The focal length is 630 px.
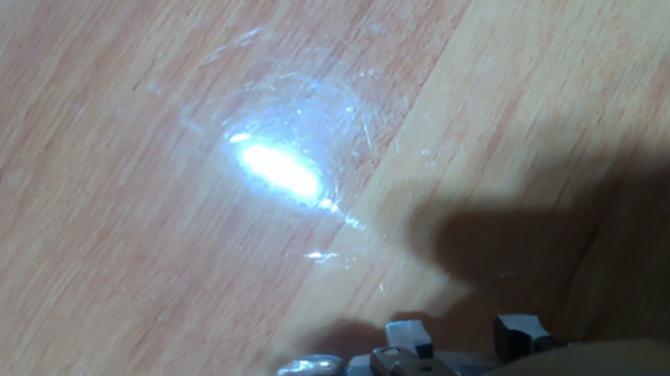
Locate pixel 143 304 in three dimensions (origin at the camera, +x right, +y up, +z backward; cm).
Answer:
(-7.2, -4.4, -24.1)

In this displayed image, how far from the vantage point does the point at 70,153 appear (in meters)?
0.24

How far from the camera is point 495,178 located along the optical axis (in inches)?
9.26

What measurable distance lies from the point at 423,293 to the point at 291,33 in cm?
11.0

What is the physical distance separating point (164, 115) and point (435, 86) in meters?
0.10

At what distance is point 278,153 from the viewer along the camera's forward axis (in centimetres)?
23.8

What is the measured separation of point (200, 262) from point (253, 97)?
0.07 m

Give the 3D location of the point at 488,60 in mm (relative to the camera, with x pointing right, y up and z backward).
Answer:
(58, 48, -235)

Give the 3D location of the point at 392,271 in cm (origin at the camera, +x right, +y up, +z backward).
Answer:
(2.2, -3.2, -23.7)

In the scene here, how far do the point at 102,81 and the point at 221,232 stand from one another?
73 mm

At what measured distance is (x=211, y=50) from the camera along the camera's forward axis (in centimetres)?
23.9

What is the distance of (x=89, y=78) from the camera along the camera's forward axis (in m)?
0.24

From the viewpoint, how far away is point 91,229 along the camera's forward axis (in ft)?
0.79

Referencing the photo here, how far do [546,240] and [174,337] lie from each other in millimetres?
145

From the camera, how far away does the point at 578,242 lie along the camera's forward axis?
23.4 centimetres

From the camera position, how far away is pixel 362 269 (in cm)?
23.8

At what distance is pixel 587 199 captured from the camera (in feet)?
0.77

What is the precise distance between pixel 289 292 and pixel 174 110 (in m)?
0.08
